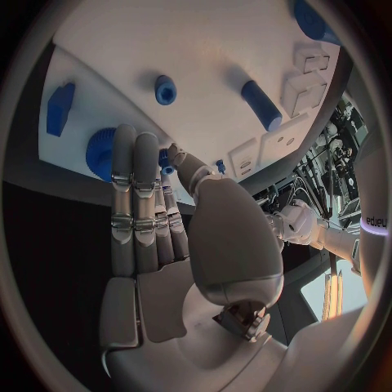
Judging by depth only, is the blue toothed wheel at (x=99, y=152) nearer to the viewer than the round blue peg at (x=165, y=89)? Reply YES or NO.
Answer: NO
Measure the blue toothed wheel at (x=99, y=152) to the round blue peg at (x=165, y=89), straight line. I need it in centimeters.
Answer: Roughly 8.1 cm.
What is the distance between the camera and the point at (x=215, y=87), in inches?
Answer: Maybe 2.8 in.
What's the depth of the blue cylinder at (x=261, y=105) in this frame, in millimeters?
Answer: Depth: 63 mm.
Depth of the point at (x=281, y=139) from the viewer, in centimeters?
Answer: Close to 16.7 cm.
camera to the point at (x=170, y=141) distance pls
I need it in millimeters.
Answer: About 118 mm.
